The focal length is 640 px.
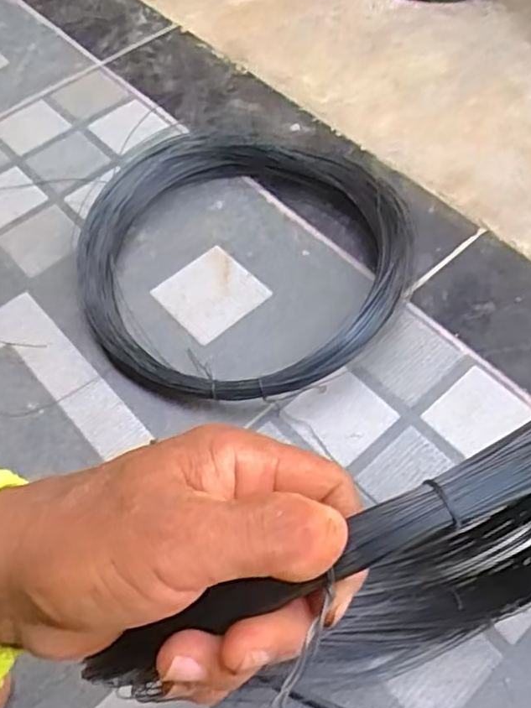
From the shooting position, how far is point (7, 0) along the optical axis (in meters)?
0.816

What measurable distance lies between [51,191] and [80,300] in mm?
161

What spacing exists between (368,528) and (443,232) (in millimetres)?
452

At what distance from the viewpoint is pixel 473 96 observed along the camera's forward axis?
28.66 inches

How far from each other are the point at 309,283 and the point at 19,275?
0.275 metres

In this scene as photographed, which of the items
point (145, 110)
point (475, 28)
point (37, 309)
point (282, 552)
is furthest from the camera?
point (475, 28)

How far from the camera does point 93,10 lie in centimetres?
79.6

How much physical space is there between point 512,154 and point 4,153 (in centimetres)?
54.3

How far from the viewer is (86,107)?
0.712 m

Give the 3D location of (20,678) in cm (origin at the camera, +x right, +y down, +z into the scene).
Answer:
(-16.2, 21.5, 43.2)

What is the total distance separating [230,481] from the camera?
8.27 inches

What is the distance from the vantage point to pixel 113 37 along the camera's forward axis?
0.776 m

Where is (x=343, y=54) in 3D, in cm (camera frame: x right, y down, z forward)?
(9.5, -36.4, 75.9)

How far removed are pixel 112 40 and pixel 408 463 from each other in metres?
0.624

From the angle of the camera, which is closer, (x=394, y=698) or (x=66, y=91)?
(x=394, y=698)

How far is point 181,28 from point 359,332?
0.509 m

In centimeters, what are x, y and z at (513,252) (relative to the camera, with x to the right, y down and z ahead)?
(22.7, -9.3, 57.7)

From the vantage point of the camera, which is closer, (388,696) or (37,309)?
(388,696)

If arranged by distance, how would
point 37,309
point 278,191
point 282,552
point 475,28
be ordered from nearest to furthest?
point 282,552 → point 37,309 → point 278,191 → point 475,28

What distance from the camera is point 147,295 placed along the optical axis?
588 mm

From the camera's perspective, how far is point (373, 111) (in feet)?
2.274

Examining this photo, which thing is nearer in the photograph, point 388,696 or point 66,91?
point 388,696

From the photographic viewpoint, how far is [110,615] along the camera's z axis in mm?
186
